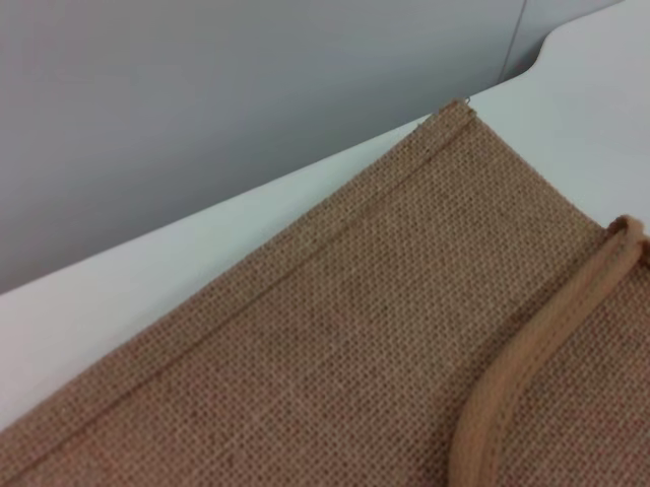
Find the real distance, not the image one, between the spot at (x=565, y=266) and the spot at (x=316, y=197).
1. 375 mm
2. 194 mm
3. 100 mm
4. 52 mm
3
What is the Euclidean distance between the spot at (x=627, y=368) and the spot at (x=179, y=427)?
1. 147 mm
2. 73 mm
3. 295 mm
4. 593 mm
1
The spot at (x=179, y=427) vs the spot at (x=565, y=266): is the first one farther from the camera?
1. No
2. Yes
1
